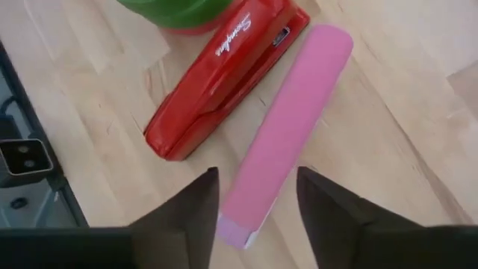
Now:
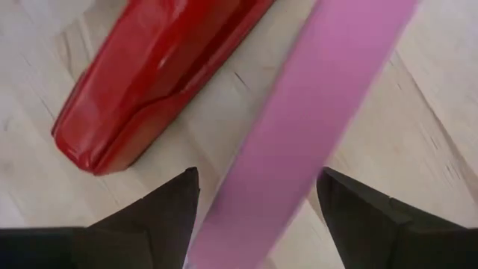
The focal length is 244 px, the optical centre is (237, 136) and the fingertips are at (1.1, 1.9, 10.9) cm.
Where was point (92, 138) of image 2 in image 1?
[166, 137]
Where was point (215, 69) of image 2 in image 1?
[244, 95]
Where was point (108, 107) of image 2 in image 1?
[179, 117]
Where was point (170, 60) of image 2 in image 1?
[217, 89]
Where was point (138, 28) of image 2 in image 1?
[201, 71]
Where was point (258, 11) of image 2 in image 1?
[275, 57]
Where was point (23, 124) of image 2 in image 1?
[118, 130]
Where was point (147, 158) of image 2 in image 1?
[197, 153]
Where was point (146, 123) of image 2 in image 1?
[199, 129]
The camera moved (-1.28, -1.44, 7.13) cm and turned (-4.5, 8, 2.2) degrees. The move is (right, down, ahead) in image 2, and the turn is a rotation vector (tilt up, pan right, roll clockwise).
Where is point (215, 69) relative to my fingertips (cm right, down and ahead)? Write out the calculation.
Match in image 1: (244, 95)
Lens distortion: small
With the camera's turn undone = (244, 95) rotated by (4.5, -8, -2.2) degrees = (208, 75)
Parallax in x = 208 - 215 = -7 px, too small to triangulate
Estimated depth: about 15.1 cm
Right of the camera = (x - centre x) * depth / focal length = (215 - 237) * 15.1 / 244 = -1.4 cm
Down from the camera = (y - centre y) * depth / focal length = (69 - 136) * 15.1 / 244 = -4.1 cm
Offset = (right, down, depth) - fingertips = (-1.4, -4.1, 15.1) - (1.1, 1.9, 10.9) = (-2.5, -6.0, 4.2) cm
Between the fingers? no
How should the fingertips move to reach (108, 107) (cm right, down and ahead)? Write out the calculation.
Match in image 1: (179, 117)
Lens distortion: small
With the camera's turn undone = (179, 117) rotated by (4.5, -8, -2.2) degrees = (140, 99)
Parallax in x = 140 - 108 = 32 px
Pixels from centre = 140 - 237 = -97 px
Depth = (focal length * move right - pixels from centre * move ahead) / parallax = (244 * (-1.28) - (-97) * 7.13) / 32 = (-312.32 - (-691.61)) / 32 = 379.29 / 32 = 11.9 cm
Right of the camera = (x - centre x) * depth / focal length = (108 - 237) * 11.9 / 244 = -6.3 cm
Down from the camera = (y - centre y) * depth / focal length = (107 - 136) * 11.9 / 244 = -1.4 cm
Offset = (right, down, depth) - fingertips = (-6.3, -1.4, 11.9) - (1.1, 1.9, 10.9) = (-7.4, -3.3, 1.0) cm
Between the fingers? no
